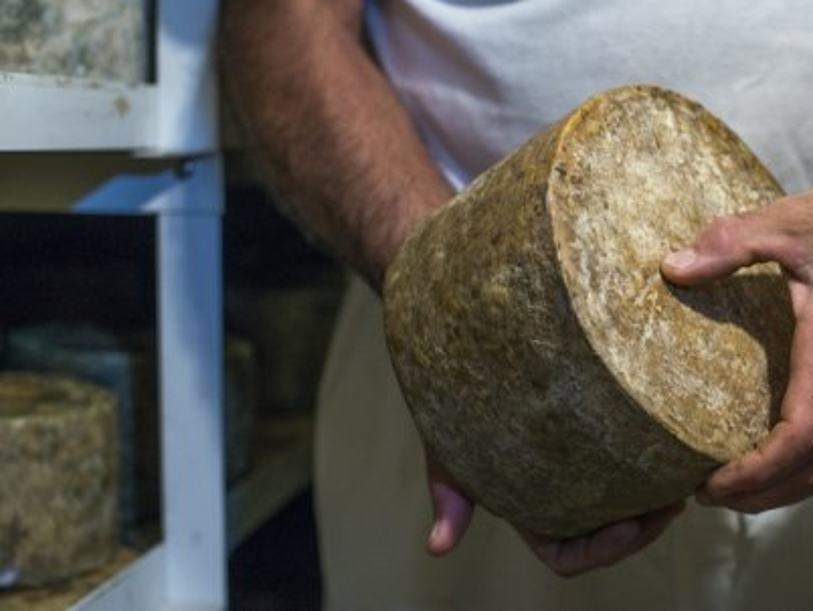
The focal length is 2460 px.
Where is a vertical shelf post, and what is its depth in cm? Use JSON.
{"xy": [193, 389], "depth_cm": 154.5}
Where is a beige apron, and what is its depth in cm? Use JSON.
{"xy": [704, 557], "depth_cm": 154.3}
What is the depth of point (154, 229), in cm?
155.7
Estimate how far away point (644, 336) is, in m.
1.17
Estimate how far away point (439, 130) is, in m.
1.55
